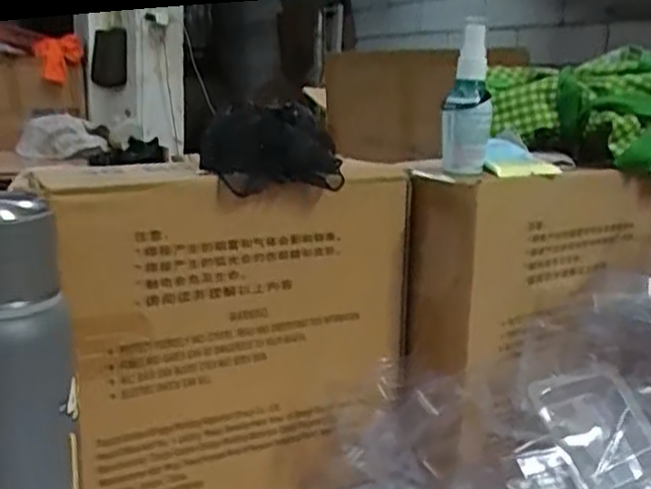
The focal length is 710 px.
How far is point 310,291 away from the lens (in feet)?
1.811

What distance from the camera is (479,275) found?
55.7 centimetres

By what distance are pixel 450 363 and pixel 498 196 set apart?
0.449ft

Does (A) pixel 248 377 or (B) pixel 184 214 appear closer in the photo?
(B) pixel 184 214

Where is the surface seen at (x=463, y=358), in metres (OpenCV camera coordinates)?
(0.110, 0.091, 0.563)

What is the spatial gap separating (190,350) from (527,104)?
395mm

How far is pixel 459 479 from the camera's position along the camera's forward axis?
55.8cm

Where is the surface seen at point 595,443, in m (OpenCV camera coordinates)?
(0.200, 0.147, 0.525)

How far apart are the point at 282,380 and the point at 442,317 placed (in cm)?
13.6

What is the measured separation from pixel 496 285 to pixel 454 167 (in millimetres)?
101

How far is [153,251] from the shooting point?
48.8cm

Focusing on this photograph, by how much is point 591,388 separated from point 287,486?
25.2cm

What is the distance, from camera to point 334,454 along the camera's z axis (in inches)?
23.28

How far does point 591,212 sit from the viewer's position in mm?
624

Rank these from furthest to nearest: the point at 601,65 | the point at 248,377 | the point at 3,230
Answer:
the point at 601,65 > the point at 248,377 > the point at 3,230

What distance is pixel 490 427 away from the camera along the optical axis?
1.938 feet

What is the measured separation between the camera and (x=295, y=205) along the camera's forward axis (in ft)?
1.698

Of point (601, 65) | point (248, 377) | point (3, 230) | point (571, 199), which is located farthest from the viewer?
point (601, 65)

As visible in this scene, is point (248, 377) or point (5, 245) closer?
point (5, 245)

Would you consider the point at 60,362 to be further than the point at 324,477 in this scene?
No

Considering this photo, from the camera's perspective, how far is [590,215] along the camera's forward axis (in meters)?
0.624

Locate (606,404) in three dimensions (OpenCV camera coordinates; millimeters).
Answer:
(210, 119, 529)

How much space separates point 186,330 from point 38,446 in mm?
134
